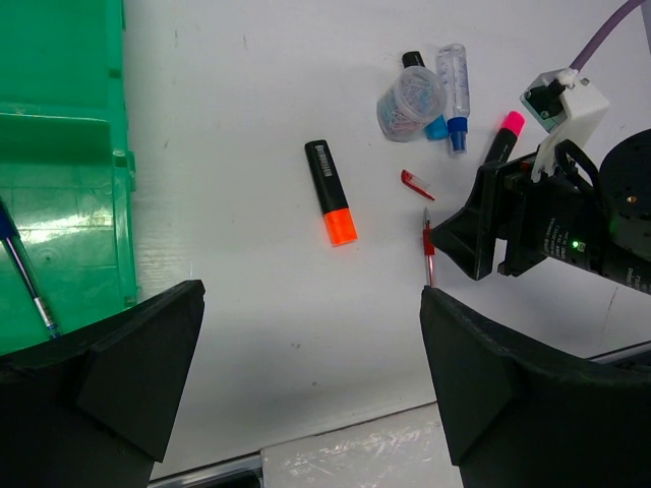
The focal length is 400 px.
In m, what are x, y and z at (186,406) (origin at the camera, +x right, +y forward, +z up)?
(-0.114, 0.325, -0.130)

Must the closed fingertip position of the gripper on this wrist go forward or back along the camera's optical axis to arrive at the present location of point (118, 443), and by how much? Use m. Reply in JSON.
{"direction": "back", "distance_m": 0.059}

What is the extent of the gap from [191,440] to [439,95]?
400 millimetres

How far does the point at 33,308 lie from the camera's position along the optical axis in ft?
0.938

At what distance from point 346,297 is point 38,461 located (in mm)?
335

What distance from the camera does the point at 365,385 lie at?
393mm

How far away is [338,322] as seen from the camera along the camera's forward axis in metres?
0.389

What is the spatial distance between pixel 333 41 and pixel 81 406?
1.434ft

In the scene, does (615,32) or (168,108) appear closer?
(168,108)

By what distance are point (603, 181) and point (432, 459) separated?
322 mm

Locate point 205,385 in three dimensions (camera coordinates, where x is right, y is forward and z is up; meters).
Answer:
(-0.100, 0.333, -0.116)

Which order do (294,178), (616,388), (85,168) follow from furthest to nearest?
1. (294,178)
2. (85,168)
3. (616,388)

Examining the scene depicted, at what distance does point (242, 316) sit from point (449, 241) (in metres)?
0.201

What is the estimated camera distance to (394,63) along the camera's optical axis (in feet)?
1.502

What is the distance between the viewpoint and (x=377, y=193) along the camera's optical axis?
0.426 m

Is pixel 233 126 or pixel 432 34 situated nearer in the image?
pixel 233 126

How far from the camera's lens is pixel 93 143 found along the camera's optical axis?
0.277m

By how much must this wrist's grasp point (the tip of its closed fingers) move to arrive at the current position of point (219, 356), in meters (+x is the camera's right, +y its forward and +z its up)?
(-0.085, 0.192, -0.076)

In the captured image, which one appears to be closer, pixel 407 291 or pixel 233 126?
pixel 233 126

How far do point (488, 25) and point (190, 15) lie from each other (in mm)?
391

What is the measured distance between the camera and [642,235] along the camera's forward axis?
0.696ft

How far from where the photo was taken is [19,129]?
0.808 ft

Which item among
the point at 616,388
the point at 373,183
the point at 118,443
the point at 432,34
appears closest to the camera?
the point at 616,388

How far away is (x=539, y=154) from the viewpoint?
0.290m

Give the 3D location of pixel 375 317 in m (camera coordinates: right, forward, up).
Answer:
(0.051, 0.407, -0.071)

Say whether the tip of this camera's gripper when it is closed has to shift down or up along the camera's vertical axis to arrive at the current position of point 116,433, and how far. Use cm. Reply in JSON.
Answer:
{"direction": "down", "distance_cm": 2.6}

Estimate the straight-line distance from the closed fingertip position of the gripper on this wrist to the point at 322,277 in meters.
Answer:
0.239
